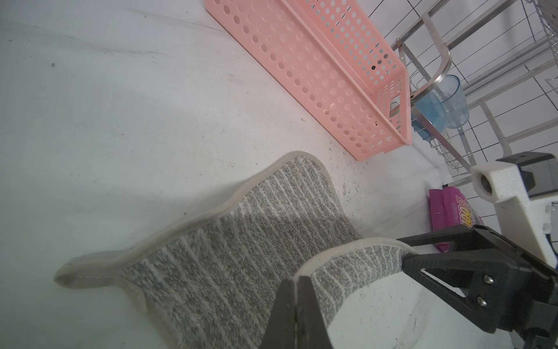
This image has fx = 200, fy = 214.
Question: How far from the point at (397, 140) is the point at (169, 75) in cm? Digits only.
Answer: 28.3

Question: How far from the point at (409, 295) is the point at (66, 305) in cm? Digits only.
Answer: 37.6

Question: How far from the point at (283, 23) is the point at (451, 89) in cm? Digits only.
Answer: 50.7

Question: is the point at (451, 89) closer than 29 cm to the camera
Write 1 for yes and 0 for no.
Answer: 0

